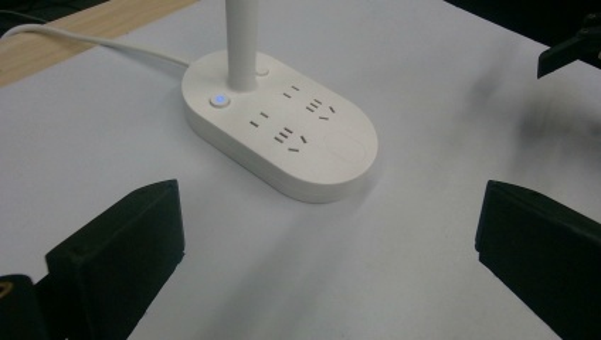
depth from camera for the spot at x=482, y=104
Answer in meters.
I'd say 0.349 m.
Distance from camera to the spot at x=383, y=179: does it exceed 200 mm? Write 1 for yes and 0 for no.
1
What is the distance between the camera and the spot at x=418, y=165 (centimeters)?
Roughly 28.4 cm.
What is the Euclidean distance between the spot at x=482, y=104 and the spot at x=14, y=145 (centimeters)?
About 44.6 cm.
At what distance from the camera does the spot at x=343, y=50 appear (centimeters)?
That's 36.5 cm.
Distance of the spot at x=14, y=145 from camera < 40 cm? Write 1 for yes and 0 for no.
1
